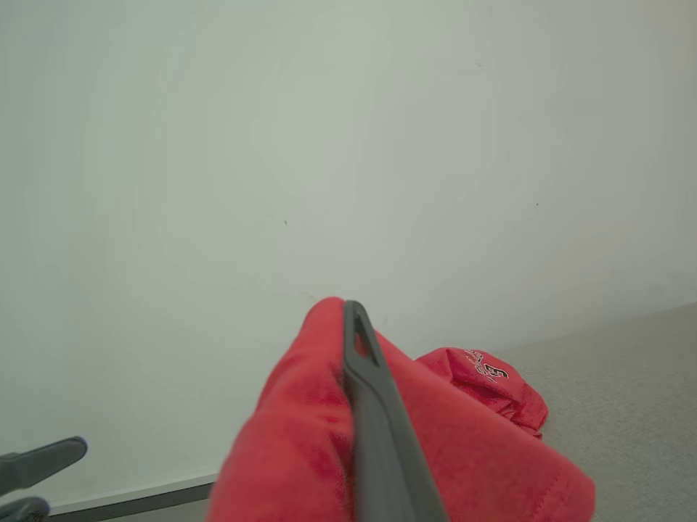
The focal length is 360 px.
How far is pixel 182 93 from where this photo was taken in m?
0.65

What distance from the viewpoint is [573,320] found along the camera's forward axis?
33.14 inches

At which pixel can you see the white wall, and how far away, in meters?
[347, 145], 0.708 meters

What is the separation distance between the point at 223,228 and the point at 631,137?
2.940 feet

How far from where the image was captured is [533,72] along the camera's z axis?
0.73 metres

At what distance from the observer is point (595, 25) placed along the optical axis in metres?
0.73

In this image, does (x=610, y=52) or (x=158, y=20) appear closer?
(x=158, y=20)

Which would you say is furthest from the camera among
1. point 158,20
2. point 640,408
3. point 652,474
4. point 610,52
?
point 610,52

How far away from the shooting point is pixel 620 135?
779 millimetres

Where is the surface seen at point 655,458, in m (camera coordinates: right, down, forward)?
(0.268, 0.172, 0.286)

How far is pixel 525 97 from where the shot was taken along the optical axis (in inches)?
29.05

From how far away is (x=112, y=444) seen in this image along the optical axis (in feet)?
2.38

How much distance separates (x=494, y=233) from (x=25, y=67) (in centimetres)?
93.6

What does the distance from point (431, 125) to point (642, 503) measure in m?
0.66

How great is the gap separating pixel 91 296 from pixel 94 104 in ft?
1.17

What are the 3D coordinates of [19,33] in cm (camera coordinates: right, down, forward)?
(-56.4, -39.2, 59.6)

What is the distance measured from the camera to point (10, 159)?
0.62 metres

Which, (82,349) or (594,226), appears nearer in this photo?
(82,349)
